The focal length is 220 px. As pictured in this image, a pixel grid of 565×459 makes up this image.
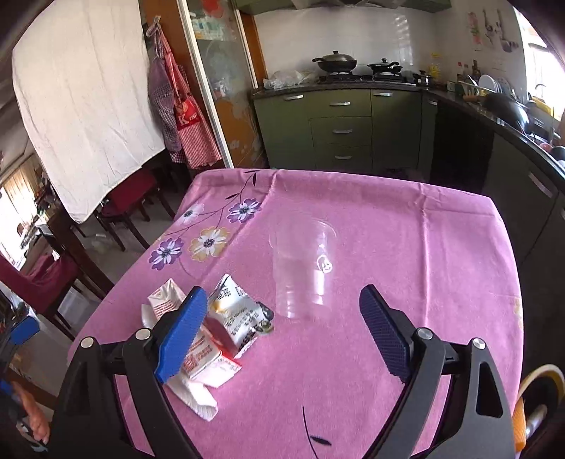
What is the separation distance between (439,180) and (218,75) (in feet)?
4.947

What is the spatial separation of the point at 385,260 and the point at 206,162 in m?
1.222

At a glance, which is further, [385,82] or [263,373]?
[385,82]

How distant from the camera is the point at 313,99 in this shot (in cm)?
133.1

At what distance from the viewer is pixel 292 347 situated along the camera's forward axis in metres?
0.188

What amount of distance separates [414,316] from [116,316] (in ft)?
1.304

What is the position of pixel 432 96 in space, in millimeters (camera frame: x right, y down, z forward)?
(945, -850, 908)

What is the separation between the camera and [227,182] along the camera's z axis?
0.439 m

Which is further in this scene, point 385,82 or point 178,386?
point 385,82

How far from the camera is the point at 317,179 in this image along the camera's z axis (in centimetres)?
36.0

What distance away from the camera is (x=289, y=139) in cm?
158.7

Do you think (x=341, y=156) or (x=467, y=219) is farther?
(x=341, y=156)

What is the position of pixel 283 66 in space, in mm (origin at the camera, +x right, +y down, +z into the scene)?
(27, -1511, 1553)

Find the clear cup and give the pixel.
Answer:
[303,265]

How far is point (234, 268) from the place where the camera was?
28.0 cm

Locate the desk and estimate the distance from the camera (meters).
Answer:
(423, 247), 0.236 meters

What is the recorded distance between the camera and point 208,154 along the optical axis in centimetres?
117.3

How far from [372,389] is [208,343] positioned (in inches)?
5.78

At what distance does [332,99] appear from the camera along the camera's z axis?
1.296 metres
